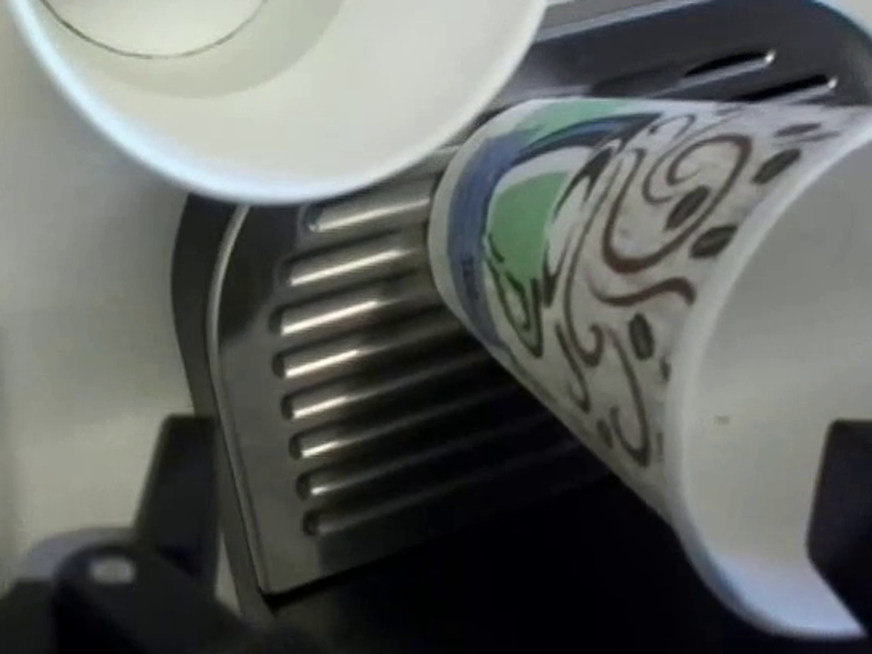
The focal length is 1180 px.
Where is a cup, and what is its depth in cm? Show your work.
Location: (789, 316)
Endpoints: (781, 107), (787, 634)
Size in the image = sqrt((787 - 781)**2 + (634 - 107)**2) = 527 px
True size ~ 8.3 cm
Depth = focal length * true size / size in the image = 1180 * 8.3 / 527 = 18.6 cm
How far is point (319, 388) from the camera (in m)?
0.282
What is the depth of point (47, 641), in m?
0.113
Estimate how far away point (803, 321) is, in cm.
20.6
